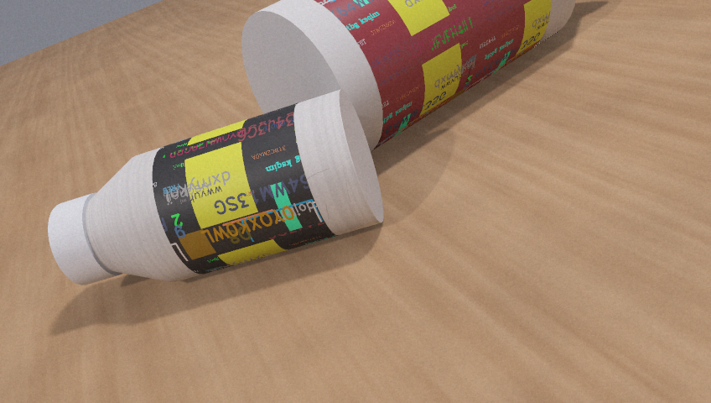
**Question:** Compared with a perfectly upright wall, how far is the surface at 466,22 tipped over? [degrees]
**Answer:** 4 degrees.

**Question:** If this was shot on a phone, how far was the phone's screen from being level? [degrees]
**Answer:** 66 degrees.

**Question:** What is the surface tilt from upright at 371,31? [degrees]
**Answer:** 26 degrees.

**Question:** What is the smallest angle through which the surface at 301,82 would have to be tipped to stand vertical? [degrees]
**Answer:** 0 degrees.

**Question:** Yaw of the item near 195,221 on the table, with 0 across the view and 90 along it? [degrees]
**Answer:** 2 degrees.

